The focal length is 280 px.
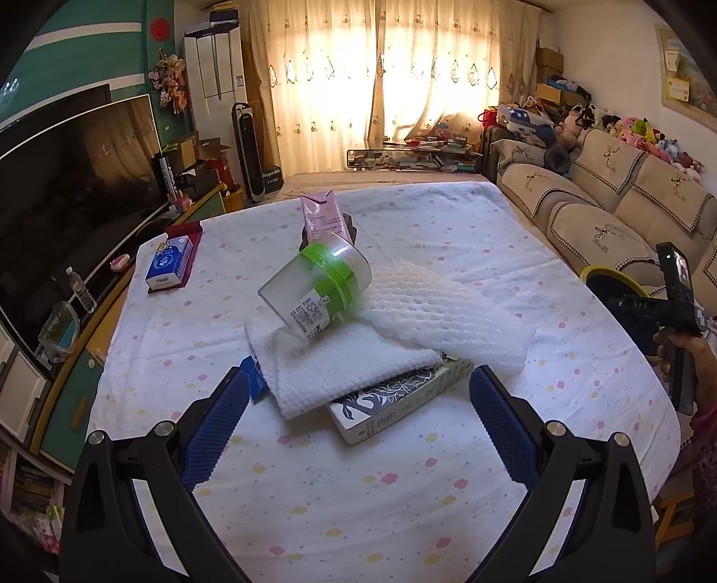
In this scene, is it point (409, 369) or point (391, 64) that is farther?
point (391, 64)

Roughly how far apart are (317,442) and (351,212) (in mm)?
325

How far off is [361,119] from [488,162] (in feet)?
4.155

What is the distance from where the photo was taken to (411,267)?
0.789 feet

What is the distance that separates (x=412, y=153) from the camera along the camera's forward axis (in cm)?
225.4

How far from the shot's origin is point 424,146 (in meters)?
2.209

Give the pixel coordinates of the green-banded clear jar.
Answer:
(321, 292)

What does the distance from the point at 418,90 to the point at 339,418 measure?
111.67 inches

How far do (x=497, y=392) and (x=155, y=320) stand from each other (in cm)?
33.6

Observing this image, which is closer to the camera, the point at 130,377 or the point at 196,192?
the point at 130,377

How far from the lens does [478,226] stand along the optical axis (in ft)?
1.248

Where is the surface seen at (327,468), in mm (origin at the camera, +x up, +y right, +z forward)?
(-114, -18, 156)

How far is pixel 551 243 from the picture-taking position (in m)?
1.282

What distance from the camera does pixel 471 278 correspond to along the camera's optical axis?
11.49 inches

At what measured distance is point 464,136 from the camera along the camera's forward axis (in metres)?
2.282

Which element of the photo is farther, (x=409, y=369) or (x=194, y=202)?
(x=194, y=202)

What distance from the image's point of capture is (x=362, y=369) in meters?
0.170

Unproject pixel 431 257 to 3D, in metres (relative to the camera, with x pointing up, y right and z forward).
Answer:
(0.046, 0.092, 0.324)
